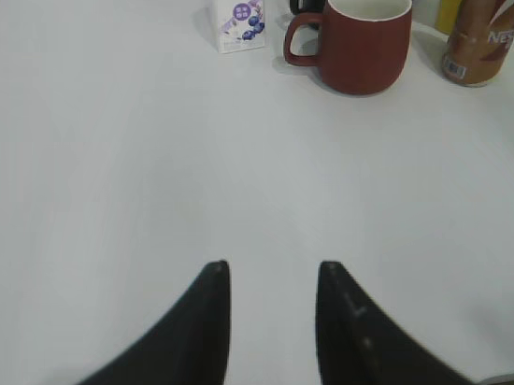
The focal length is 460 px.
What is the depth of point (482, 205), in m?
0.36
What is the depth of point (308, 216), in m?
0.36
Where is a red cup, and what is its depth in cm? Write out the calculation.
Pixel: (365, 21)
Edges: (293, 19), (407, 48)
Apparent span = √((407 - 293)² + (48 - 19)²) = 118 px
True span ≈ 11.0 cm
Distance = focal length × true span / apparent span = 460 × 11.0 / 118 = 42.9 cm
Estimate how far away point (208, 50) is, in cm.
52.0
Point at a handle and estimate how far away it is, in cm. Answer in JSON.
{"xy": [306, 18], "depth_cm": 44.0}
